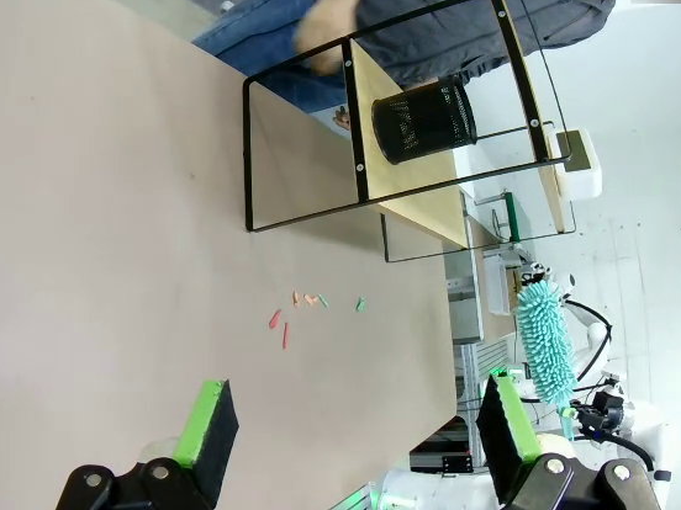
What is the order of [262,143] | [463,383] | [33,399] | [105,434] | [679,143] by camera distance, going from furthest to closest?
[679,143], [463,383], [262,143], [105,434], [33,399]

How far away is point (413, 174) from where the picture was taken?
57.3cm

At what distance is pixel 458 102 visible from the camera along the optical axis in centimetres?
46.4

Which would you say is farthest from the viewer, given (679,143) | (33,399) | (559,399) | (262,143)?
(679,143)

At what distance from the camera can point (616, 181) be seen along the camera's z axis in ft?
10.557

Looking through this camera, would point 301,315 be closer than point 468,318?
Yes

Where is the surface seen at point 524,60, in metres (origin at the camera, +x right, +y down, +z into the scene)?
(0.175, -0.184, 0.371)

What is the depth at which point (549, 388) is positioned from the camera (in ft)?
2.802

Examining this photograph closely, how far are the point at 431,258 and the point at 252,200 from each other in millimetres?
660

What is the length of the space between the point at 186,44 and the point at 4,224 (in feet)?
1.013

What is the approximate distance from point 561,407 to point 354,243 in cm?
60.3

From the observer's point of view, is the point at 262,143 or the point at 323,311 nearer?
the point at 262,143

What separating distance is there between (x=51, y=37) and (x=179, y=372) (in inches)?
13.40

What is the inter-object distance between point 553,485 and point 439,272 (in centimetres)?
109.0

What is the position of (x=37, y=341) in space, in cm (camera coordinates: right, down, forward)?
(-22.9, 6.6, 28.0)

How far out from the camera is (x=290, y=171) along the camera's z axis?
0.621 meters

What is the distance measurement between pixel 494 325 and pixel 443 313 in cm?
111.6

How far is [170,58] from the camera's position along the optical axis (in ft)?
1.455

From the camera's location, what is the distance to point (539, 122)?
0.357 m

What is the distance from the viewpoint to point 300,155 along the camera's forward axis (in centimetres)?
64.9

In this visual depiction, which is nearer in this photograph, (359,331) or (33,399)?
(33,399)

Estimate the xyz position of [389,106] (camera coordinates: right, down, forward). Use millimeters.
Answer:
(56, -169, 489)

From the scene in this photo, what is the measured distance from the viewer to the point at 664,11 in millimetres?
1924
